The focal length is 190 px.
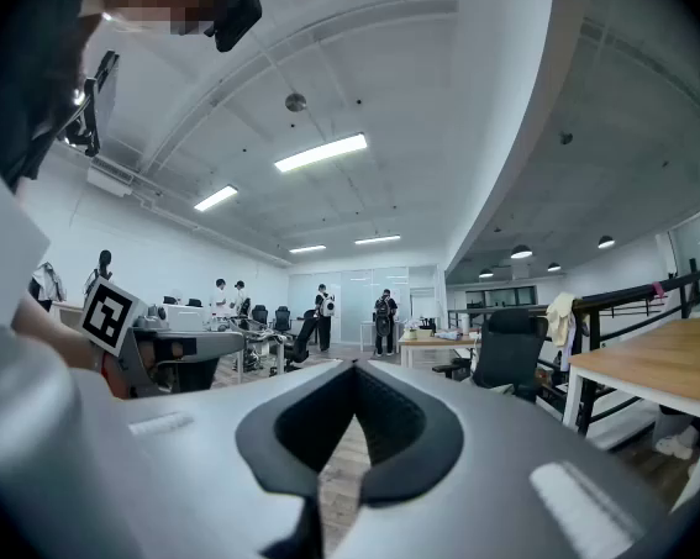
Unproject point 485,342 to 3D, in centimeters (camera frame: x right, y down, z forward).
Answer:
(101.6, 48.8, 118.2)

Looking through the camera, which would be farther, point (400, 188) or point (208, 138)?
point (400, 188)

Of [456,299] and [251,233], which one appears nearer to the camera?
[251,233]

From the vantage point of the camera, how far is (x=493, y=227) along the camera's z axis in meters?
4.149

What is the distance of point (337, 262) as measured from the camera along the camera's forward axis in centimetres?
608.3

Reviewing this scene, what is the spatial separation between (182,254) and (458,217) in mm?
6177

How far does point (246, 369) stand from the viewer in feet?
9.019

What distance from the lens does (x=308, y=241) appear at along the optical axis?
19.842ft

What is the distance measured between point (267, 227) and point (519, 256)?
717.8 centimetres

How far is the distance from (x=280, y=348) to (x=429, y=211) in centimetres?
468.7

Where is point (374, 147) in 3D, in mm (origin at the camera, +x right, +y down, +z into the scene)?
(405, -2216, 2684)

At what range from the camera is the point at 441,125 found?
2.077 m

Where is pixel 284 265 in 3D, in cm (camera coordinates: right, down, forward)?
(-239.5, -48.3, 660.7)

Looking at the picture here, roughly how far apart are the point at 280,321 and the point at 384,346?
3470 millimetres

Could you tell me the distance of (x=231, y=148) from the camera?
2.506 m

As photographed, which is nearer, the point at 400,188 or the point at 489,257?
the point at 400,188

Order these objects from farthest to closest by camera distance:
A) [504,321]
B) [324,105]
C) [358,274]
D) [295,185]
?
[358,274]
[295,185]
[324,105]
[504,321]

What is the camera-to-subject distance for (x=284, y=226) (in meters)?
5.640

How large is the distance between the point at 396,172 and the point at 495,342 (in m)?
3.357

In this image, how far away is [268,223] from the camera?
5459 mm

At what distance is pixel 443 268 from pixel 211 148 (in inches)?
239.41

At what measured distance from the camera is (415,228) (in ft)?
17.185

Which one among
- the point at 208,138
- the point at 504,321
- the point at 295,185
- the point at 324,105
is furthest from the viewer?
the point at 295,185
